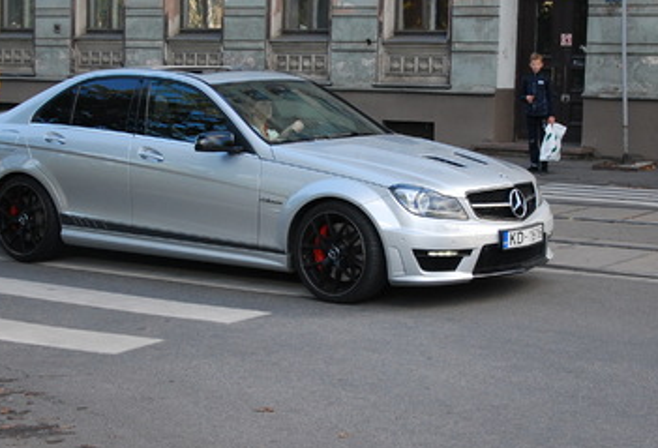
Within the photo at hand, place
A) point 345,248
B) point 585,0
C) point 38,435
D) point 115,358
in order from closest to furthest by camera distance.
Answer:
point 38,435 < point 115,358 < point 345,248 < point 585,0

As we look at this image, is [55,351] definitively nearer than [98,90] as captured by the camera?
Yes

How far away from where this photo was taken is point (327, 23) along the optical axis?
26013mm

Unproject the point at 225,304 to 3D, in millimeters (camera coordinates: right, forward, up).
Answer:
(-700, 9578, -547)

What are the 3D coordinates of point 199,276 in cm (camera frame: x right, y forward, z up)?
(-98, 1068, -40)

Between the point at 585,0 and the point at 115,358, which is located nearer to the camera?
the point at 115,358

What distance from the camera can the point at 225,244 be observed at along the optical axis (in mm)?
10198

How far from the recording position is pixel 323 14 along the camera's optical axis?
2607cm

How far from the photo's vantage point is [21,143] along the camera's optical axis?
11358 millimetres

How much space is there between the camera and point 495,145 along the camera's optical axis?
2338 centimetres

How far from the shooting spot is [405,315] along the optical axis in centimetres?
917

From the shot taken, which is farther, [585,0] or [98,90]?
[585,0]

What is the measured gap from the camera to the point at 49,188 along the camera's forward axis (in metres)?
11.2

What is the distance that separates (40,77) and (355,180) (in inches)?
833

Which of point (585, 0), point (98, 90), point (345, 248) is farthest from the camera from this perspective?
point (585, 0)

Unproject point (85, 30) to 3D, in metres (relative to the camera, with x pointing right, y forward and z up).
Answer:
(-5.08, 29.33, 4.03)

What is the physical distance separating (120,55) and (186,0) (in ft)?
5.95

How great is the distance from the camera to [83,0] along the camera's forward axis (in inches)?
1150

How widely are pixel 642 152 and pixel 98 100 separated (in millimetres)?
12952

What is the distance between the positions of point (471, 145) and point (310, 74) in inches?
149

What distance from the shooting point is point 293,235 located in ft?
32.2

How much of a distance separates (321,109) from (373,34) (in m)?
14.2

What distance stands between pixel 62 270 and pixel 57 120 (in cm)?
127
